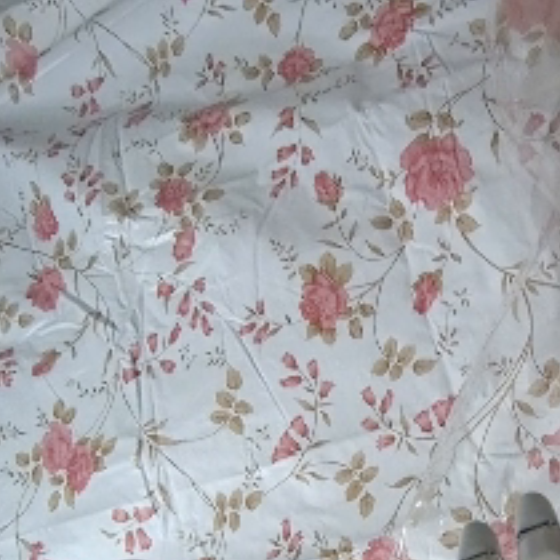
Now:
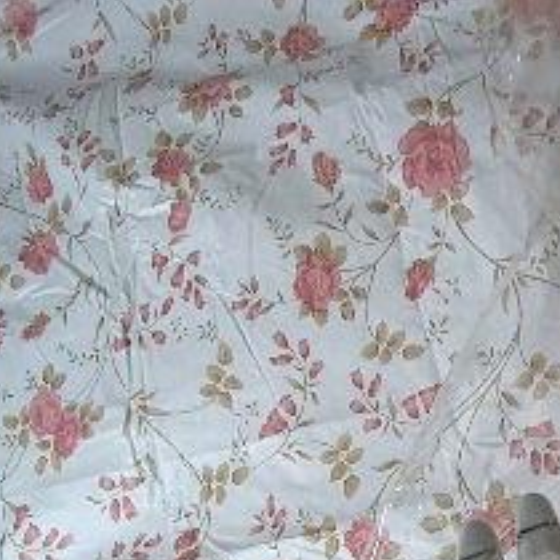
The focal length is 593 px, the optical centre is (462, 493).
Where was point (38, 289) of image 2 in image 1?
[46, 325]
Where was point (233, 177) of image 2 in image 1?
[236, 202]
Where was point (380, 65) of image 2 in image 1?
[377, 82]
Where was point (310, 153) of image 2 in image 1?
[312, 173]
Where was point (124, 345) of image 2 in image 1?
[133, 376]
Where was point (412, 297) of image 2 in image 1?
[420, 310]
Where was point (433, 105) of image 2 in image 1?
[433, 118]
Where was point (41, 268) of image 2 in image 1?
[49, 304]
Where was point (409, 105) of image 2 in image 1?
[409, 119]
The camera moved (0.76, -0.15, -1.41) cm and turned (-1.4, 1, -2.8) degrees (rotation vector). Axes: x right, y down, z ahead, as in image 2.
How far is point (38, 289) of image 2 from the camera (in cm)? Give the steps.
Match in image 1: (46, 325)
Lens distortion: small, but non-square pixels can throw off triangulation
Estimated depth ≈ 77.1 cm
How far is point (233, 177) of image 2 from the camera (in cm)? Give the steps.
Match in image 1: (236, 202)
Lens distortion: small, but non-square pixels can throw off triangulation
Estimated depth ≈ 70.3 cm
